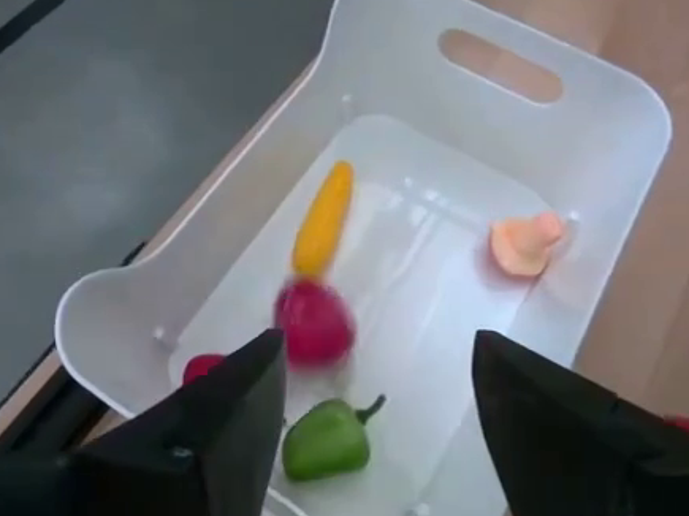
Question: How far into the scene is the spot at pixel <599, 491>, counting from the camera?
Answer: 63 mm

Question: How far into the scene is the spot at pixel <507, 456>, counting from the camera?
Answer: 88 mm

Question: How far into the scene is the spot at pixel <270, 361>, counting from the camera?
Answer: 86 mm

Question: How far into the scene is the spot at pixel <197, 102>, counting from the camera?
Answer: 1265 mm

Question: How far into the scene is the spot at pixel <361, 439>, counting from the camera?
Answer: 192 mm

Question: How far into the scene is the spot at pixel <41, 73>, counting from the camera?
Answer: 1294 mm

